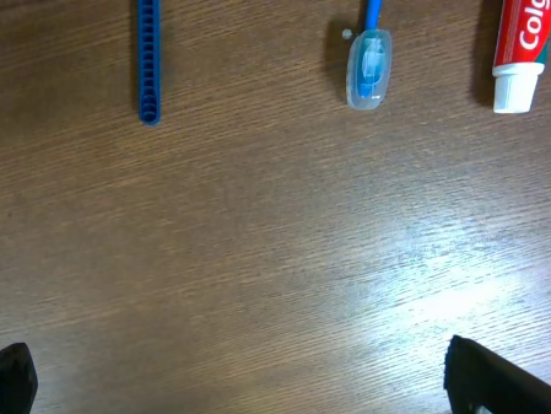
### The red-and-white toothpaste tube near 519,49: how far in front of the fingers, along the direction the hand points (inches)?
Around 5.8 in.

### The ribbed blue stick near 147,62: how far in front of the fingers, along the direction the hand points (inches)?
Around 6.1 in.

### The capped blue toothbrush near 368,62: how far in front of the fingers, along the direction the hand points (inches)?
Around 5.6 in.

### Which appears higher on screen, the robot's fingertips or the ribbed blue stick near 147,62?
The ribbed blue stick near 147,62.

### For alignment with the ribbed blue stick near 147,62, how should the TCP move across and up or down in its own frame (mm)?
42 mm left, 60 mm up.

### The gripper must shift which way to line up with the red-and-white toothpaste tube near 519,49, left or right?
Right.

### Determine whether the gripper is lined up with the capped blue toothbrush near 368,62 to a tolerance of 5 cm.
No.

